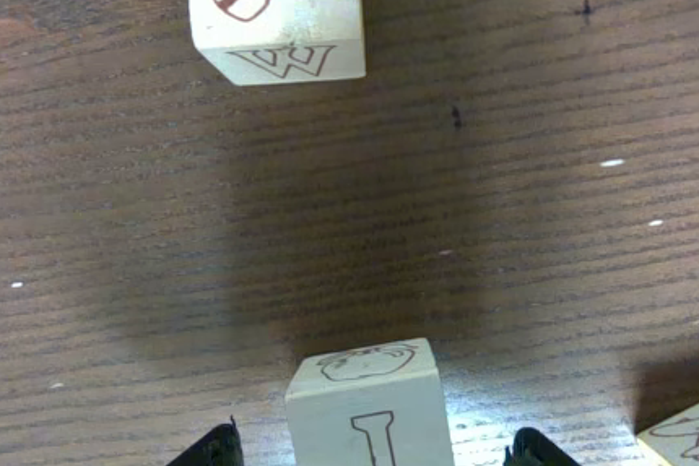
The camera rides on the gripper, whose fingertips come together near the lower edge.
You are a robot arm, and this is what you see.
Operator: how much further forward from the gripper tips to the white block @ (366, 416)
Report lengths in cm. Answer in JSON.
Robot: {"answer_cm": 0.6}
